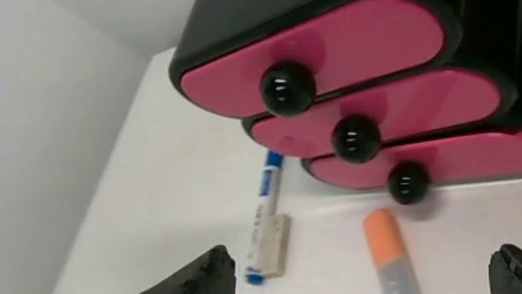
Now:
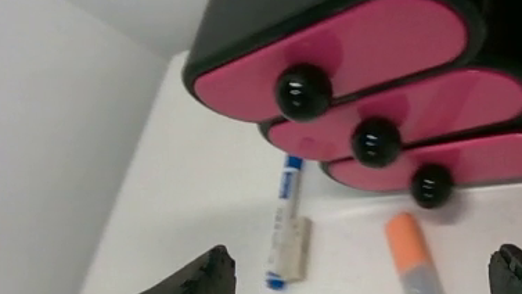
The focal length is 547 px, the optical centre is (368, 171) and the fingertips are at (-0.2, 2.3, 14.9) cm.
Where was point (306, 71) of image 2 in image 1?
[291, 68]
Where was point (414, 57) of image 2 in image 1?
[395, 57]
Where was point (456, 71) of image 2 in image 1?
[434, 71]
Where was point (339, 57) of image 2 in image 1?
[323, 56]
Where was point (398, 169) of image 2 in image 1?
[376, 167]
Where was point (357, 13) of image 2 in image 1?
[341, 13]
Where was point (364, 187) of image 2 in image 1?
[343, 185]
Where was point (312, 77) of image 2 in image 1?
[296, 74]
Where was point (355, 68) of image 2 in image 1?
[338, 67]
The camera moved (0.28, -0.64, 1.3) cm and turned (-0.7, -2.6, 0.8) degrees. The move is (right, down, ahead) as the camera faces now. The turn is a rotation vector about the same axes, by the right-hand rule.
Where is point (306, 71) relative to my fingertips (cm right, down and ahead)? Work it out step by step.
Same point in image 1: (291, 68)
Lens distortion: small
Corrected for the turn = (291, 68) rotated by (0.7, 2.6, -0.8) degrees = (315, 63)
Parallax in x = 315 − 306 = 9 px, too small to triangulate
Depth by eye ≈ 27.0 cm
Right of the camera = (x − centre x) × depth / focal length = (306 − 368) × 27.0 / 547 = -3.1 cm
Down from the camera = (y − centre y) × depth / focal length = (71 − 171) × 27.0 / 547 = -4.9 cm
From the fingertips = (right, down, depth) − fingertips = (-3.1, -4.9, 27.0) − (-0.2, 2.3, 14.9) = (-2.9, -7.2, 12.1) cm
Between the fingers? no
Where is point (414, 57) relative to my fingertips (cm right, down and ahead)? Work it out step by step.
Same point in image 1: (395, 57)
Lens distortion: small
Corrected for the turn = (395, 57) rotated by (0.7, 2.6, -0.8) degrees = (418, 49)
Parallax in y = 49 − 57 = -8 px, too small to triangulate
Depth by eye ≈ 25.4 cm
Right of the camera = (x − centre x) × depth / focal length = (414 − 368) × 25.4 / 547 = 2.1 cm
Down from the camera = (y − centre y) × depth / focal length = (57 − 171) × 25.4 / 547 = -5.3 cm
From the fingertips = (right, down, depth) − fingertips = (2.1, -5.3, 25.4) − (-0.2, 2.3, 14.9) = (2.3, -7.6, 10.5) cm
Between the fingers? no
